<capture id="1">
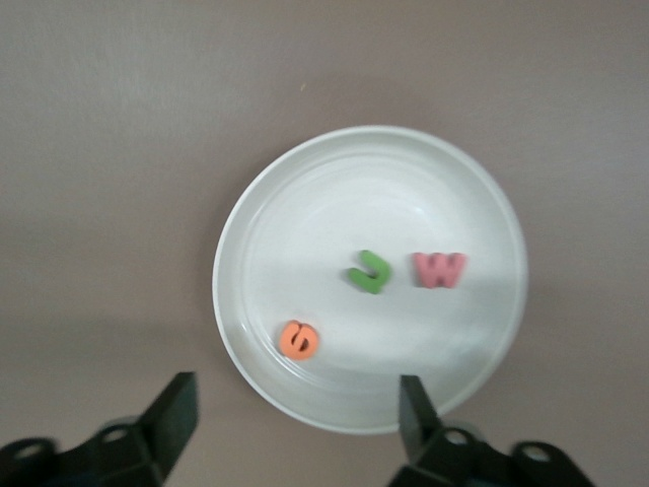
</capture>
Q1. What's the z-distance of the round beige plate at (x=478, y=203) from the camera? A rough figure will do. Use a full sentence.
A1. The camera sees the round beige plate at (x=478, y=203) at a depth of 25 centimeters.

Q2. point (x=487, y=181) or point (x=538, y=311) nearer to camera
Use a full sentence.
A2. Comparing how far point (x=487, y=181) and point (x=538, y=311) are from the camera, the nearer is point (x=487, y=181).

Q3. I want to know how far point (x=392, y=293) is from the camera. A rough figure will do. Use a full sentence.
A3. From where the picture was taken, point (x=392, y=293) is about 27 centimeters away.

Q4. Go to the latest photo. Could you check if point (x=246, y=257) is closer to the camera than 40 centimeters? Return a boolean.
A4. true

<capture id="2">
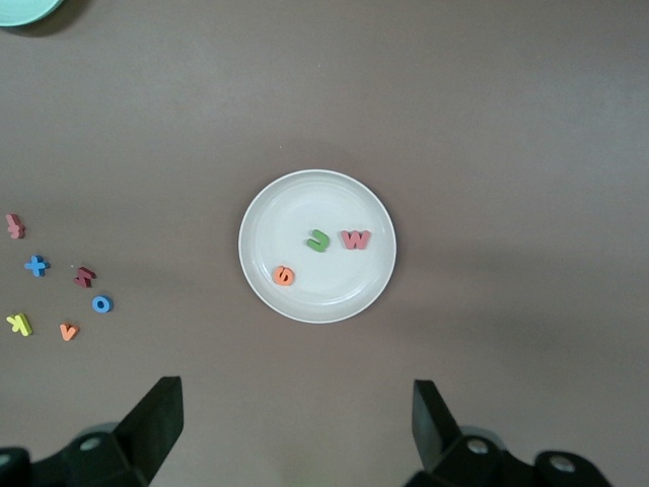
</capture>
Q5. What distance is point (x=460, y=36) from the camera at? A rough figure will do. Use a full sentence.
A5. The photo places point (x=460, y=36) at a depth of 45 centimeters.

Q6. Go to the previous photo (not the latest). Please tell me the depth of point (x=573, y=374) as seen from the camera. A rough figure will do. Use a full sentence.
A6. Point (x=573, y=374) has a depth from the camera of 30 centimeters.

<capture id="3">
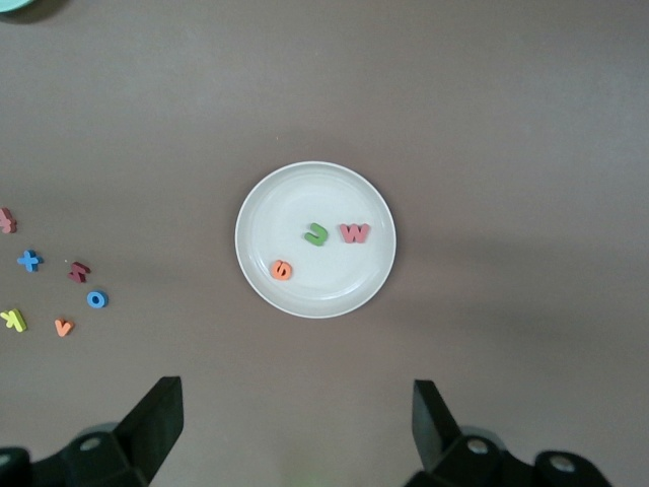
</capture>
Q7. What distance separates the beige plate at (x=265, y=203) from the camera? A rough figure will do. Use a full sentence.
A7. The z-distance from the camera to the beige plate at (x=265, y=203) is 49 centimeters.

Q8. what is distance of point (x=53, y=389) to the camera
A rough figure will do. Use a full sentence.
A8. The range from the camera to point (x=53, y=389) is 60 centimeters.

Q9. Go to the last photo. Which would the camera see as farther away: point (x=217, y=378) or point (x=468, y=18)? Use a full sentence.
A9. Between point (x=217, y=378) and point (x=468, y=18), the greater distance from the camera belongs to point (x=217, y=378).

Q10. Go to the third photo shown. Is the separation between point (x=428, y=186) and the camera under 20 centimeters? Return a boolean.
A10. false

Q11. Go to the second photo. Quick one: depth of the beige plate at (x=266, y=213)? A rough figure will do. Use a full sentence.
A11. The camera sees the beige plate at (x=266, y=213) at a depth of 50 centimeters.

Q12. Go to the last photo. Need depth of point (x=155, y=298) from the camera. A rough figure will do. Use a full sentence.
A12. Relative to the camera, point (x=155, y=298) sits at a depth of 55 centimeters.

